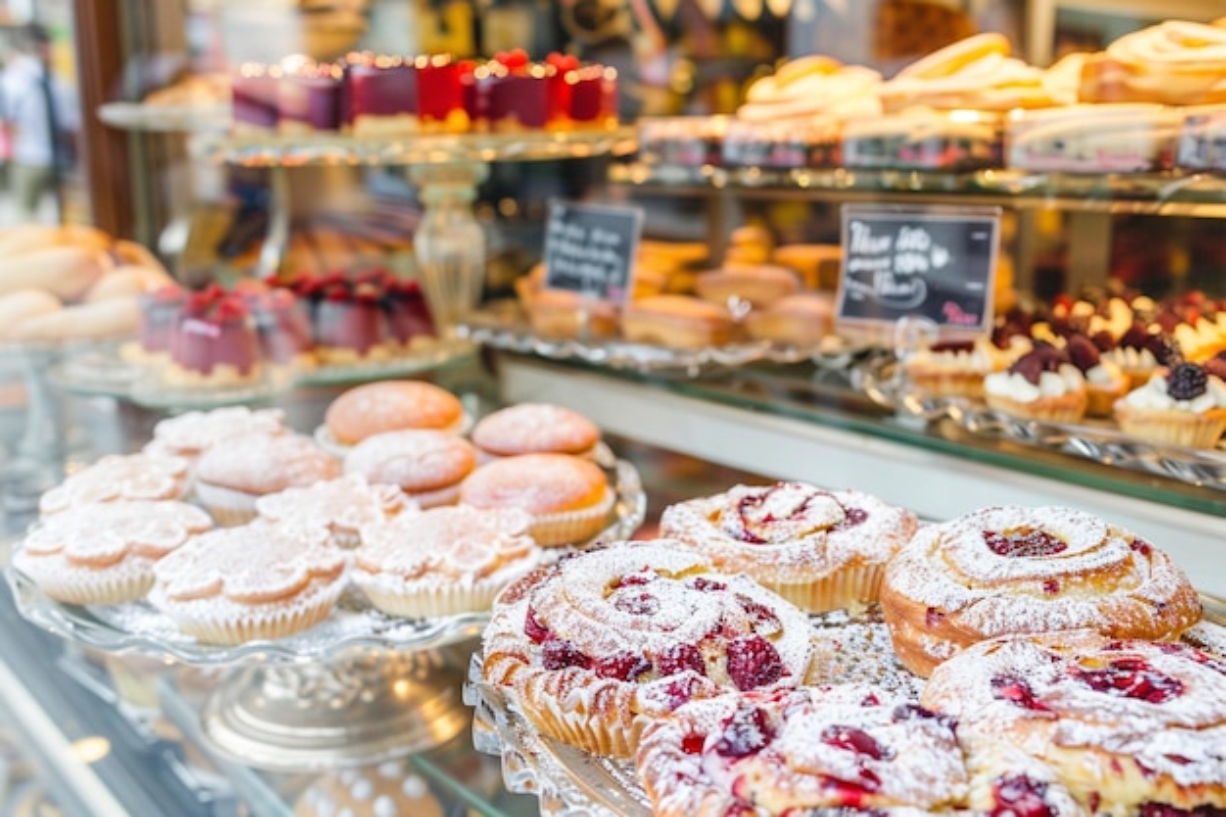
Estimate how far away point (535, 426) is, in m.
0.737
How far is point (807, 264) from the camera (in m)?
0.855
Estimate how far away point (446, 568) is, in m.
0.605
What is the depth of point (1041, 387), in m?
0.665
